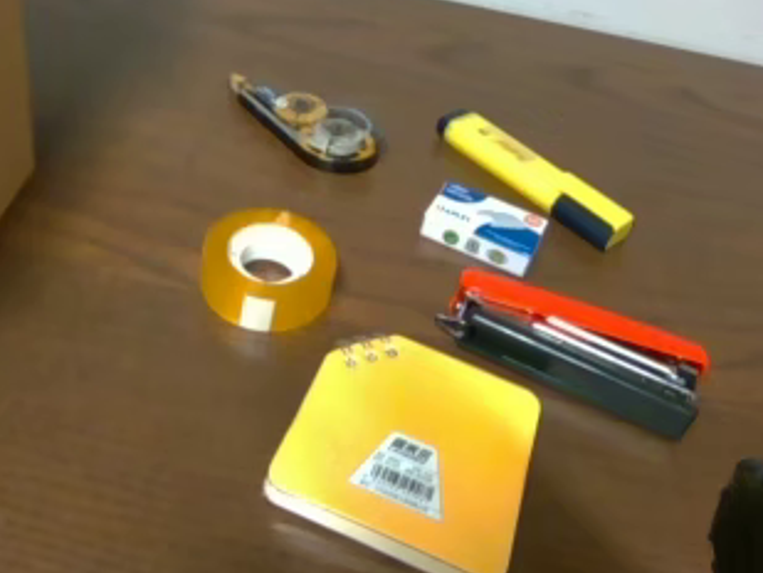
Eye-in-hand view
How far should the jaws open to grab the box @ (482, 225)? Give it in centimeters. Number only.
3.0

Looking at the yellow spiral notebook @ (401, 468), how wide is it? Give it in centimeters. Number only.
7.8

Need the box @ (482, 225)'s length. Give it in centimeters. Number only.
5.1

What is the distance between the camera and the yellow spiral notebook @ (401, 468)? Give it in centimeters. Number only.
26.5

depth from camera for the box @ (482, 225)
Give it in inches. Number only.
14.4

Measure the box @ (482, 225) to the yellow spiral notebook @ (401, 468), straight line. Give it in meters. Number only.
0.138

